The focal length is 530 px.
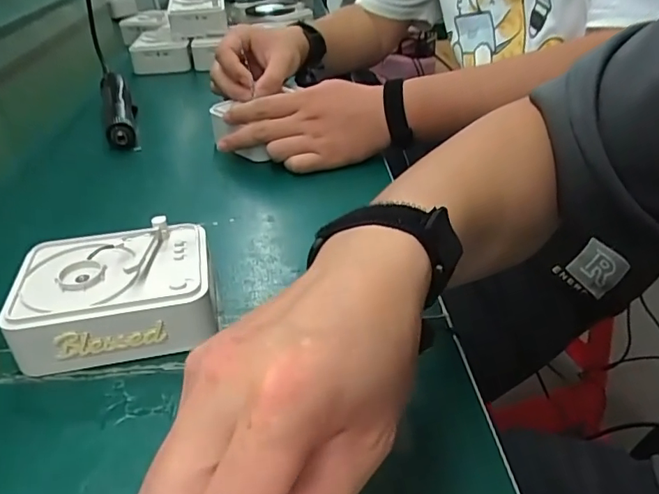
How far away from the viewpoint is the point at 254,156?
0.59m

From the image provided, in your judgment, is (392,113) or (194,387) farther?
(392,113)

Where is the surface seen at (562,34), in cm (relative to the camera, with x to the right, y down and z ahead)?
(26.4, -24.1, 59.7)

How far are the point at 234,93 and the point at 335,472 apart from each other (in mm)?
535

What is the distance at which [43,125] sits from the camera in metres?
1.30

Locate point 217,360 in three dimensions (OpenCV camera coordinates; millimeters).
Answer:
(-37, 37, 173)

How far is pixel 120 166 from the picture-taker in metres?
0.60

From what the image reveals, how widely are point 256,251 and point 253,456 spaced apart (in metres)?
0.30

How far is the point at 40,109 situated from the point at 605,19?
48.81 inches

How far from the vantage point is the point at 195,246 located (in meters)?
0.38

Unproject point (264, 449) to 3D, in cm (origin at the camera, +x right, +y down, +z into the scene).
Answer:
(-1.9, 5.9, 15.3)

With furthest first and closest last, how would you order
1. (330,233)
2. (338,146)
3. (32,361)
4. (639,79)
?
1. (338,146)
2. (32,361)
3. (639,79)
4. (330,233)

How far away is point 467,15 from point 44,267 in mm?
646

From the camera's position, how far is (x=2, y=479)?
27.3 centimetres

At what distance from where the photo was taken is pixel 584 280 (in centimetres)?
62.5

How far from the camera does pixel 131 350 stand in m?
0.34

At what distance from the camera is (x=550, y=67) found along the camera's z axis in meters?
0.55

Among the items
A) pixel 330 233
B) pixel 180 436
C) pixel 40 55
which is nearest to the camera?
pixel 180 436

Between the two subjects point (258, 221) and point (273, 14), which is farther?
point (273, 14)

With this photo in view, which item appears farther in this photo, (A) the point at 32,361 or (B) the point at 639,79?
(A) the point at 32,361

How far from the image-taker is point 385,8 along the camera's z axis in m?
0.84

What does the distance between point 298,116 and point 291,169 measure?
0.06 metres

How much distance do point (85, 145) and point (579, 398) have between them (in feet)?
2.92
